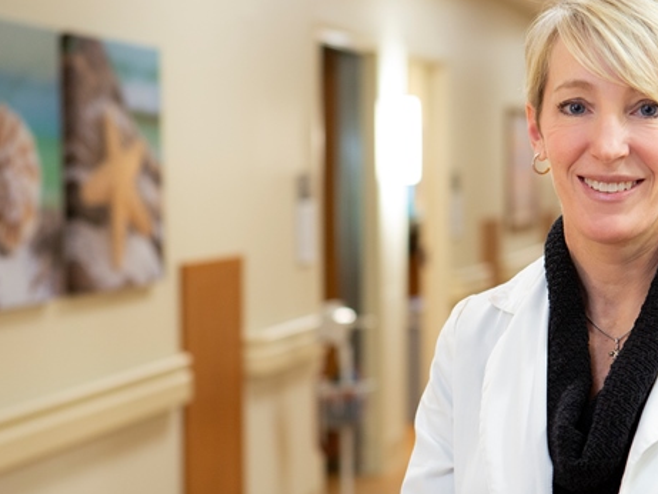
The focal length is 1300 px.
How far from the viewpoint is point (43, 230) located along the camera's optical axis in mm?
3981

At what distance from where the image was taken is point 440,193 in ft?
28.3

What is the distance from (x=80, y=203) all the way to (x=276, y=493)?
2274 mm

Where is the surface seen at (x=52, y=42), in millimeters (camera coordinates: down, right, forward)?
(-618, -835, 3997)

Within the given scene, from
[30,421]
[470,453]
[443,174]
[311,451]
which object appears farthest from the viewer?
[443,174]

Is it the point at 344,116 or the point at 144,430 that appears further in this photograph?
the point at 344,116

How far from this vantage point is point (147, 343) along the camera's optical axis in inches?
186

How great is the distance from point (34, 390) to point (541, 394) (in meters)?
2.58

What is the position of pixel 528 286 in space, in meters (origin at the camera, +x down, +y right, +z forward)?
(0.05, 0.28, 1.79)

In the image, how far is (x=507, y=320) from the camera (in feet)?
5.88

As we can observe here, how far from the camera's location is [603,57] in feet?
5.12

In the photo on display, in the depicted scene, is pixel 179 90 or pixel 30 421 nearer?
pixel 30 421

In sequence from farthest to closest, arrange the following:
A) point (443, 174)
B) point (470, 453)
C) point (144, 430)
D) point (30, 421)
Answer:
point (443, 174)
point (144, 430)
point (30, 421)
point (470, 453)

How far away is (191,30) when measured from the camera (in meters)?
5.04

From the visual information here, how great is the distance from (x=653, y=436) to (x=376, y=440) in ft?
19.5

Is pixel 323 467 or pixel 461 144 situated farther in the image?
pixel 461 144

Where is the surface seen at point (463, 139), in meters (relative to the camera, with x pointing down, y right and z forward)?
(-0.76, 0.94, 9.11)

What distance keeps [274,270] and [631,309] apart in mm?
4260

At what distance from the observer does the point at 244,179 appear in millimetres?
5553

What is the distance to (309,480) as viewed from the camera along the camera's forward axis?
21.0 feet

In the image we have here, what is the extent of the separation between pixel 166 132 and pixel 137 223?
1.46 feet

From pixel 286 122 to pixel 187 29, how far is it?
1102 millimetres

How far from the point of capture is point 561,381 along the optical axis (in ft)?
5.54
